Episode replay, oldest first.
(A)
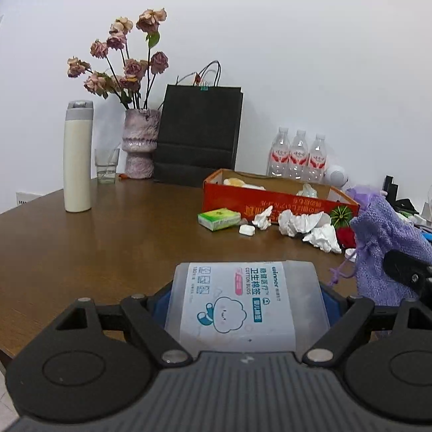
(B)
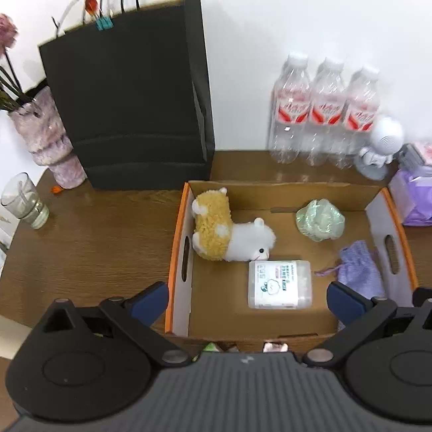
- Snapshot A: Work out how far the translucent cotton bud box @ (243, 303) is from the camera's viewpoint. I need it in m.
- Along the camera's viewing axis, the translucent cotton bud box @ (243, 303) is 0.115 m out.
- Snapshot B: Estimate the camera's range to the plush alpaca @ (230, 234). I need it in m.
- From the lens, the plush alpaca @ (230, 234) is about 0.342 m away.
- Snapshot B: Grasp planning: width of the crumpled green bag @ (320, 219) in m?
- The crumpled green bag @ (320, 219) measures 0.067 m across.
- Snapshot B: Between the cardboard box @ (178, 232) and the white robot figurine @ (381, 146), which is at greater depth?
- Between the cardboard box @ (178, 232) and the white robot figurine @ (381, 146), the object deeper in the scene is the white robot figurine.
